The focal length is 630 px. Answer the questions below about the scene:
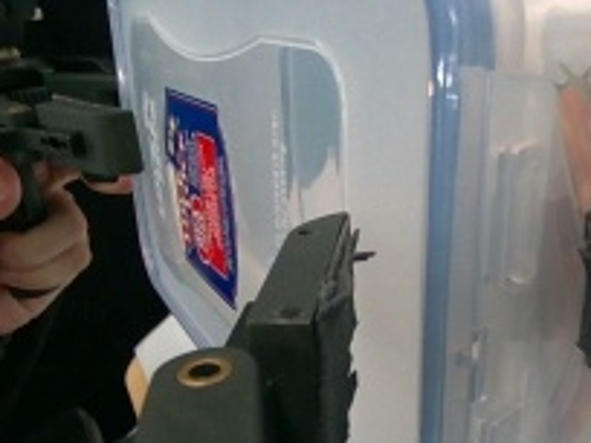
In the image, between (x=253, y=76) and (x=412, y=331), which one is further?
(x=253, y=76)

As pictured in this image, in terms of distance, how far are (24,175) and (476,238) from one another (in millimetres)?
251

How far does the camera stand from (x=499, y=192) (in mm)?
85

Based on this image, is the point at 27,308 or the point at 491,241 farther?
the point at 27,308

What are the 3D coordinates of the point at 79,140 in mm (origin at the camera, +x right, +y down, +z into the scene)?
(-75, -29, 243)

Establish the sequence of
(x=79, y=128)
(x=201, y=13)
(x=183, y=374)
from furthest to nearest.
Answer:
(x=79, y=128) → (x=201, y=13) → (x=183, y=374)

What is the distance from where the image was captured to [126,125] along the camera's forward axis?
9.35 inches

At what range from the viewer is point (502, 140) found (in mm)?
83

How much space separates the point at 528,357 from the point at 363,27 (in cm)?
5.9

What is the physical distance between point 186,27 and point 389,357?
0.454 feet

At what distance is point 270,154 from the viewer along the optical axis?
170mm

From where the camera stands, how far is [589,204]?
0.321 ft

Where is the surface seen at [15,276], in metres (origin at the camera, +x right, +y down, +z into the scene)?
(-0.128, 0.026, 0.323)

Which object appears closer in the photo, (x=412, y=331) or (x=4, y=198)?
(x=412, y=331)

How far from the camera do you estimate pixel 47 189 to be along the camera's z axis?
0.318m

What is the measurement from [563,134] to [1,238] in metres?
0.283

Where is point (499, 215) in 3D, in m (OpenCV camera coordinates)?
(0.029, -0.001, 0.086)

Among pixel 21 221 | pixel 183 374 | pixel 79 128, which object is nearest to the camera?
pixel 183 374

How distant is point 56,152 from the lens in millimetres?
246

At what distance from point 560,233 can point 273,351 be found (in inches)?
1.95

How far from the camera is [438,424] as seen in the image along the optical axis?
9.5 cm

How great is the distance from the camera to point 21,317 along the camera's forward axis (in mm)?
351

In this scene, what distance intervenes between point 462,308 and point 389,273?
17 millimetres
